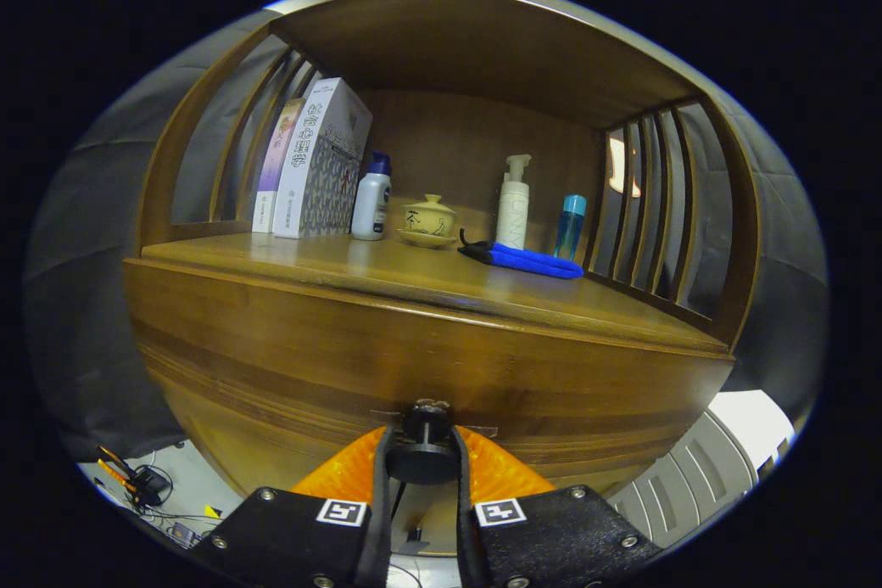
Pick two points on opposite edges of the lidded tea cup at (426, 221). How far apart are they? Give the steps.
Physical span ≈ 6.7 cm
Edge pixels: (402, 221), (453, 221)
Apparent span = 453 - 402 = 51 px
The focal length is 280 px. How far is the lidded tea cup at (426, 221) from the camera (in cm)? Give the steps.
Distance = focal length * physical span / apparent span = 280 * 6.7 / 51 = 36.8 cm
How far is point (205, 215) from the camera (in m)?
0.220
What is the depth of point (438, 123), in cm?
38.2
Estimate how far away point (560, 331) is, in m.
0.136
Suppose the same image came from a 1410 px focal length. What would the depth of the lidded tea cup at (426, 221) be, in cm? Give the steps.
Distance = focal length * physical span / apparent span = 1410 * 6.7 / 51 = 185.2 cm
